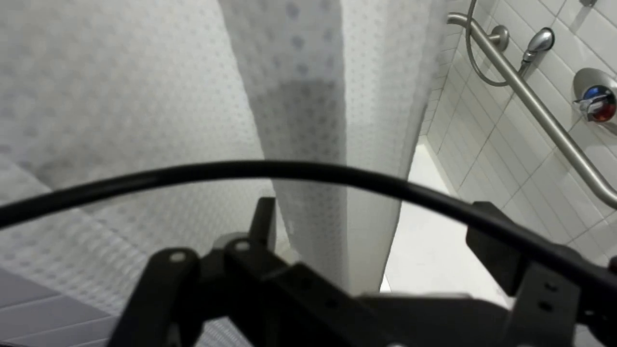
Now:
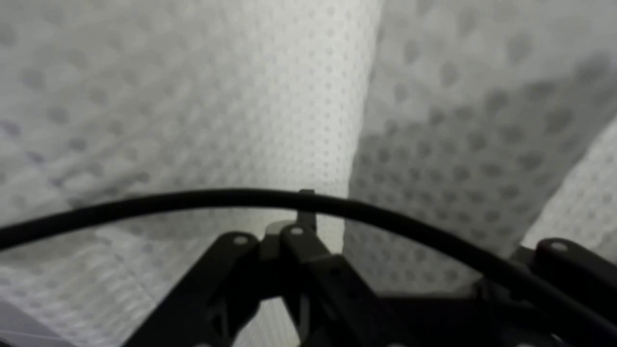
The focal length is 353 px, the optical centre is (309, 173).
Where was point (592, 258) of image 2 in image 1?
on the gripper
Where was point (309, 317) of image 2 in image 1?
on the gripper
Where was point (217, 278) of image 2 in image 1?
on the gripper
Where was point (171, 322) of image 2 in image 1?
on the gripper
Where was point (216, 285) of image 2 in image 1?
on the gripper
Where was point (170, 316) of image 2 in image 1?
on the gripper
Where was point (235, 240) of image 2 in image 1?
on the gripper
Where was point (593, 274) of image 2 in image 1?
on the gripper
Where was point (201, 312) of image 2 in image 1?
on the gripper
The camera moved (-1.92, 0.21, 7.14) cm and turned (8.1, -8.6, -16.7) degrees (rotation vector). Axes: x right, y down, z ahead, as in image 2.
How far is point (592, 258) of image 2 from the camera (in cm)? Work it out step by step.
In image 1: it moves with the camera, so can't triangulate
Depth by eye ≈ 11.1 cm
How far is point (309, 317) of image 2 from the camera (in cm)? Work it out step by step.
In image 1: it moves with the camera, so can't triangulate
Depth by eye ≈ 10.1 cm
